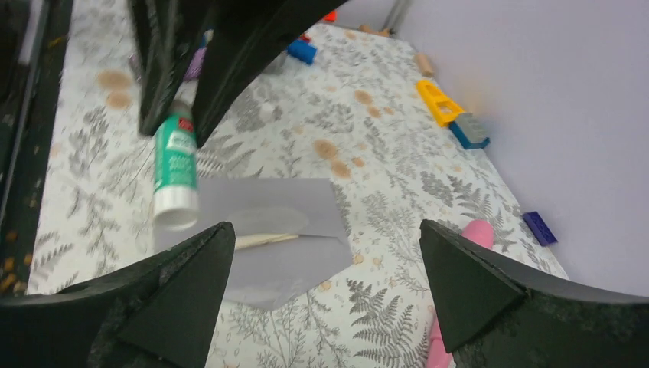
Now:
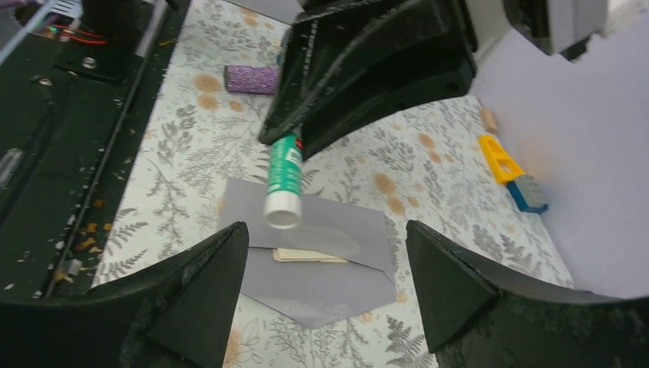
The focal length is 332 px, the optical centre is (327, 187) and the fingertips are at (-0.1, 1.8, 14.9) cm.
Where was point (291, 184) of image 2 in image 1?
[175, 176]
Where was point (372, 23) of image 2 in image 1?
out of view
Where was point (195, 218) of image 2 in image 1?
[128, 229]
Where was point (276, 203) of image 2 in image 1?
[160, 202]
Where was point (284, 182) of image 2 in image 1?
[166, 175]
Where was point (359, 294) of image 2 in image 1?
[315, 266]
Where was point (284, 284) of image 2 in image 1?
[236, 273]
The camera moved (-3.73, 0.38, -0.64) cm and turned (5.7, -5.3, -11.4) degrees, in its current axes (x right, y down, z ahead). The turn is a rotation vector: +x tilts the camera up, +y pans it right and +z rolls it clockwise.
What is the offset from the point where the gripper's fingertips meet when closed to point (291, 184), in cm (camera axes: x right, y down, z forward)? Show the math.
In image 1: (175, 176)
Lens distortion: small
With the camera's turn undone = (175, 176) rotated by (-5.7, 5.3, 11.4) degrees = (213, 183)
Parallax in x = 213 - 291 = -78 px
Pixels from centre = 213 - 327 = -114 px
Depth = (focal length * move right - pixels from centre * move ahead) / parallax = (332 * (-3.73) - (-114) * (-0.64)) / (-78) = (-1238.36 - 72.96) / (-78) = -1311.32 / (-78) = 16.8 cm
Right of the camera = (x - centre x) * depth / focal length = (291 - 327) * 16.8 / 332 = -1.8 cm
Down from the camera = (y - centre y) * depth / focal length = (184 - 187) * 16.8 / 332 = -0.2 cm
Offset = (right, down, depth) - fingertips = (-1.8, -0.2, 16.8) - (-0.1, 1.8, 14.9) = (-1.7, -2.0, 1.9) cm
Would closing now pinch that exact spot? no
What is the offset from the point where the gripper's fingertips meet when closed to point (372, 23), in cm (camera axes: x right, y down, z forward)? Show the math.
In image 1: out of view, so can't triangulate
Depth ~ 16.7 cm
Right of the camera = (x - centre x) * depth / focal length = (372 - 327) * 16.7 / 332 = 2.3 cm
Down from the camera = (y - centre y) * depth / focal length = (23 - 187) * 16.7 / 332 = -8.2 cm
Offset = (right, down, depth) - fingertips = (2.3, -8.2, 16.7) - (-0.1, 1.8, 14.9) = (2.4, -10.0, 1.8) cm
Would closing now pinch that exact spot? no
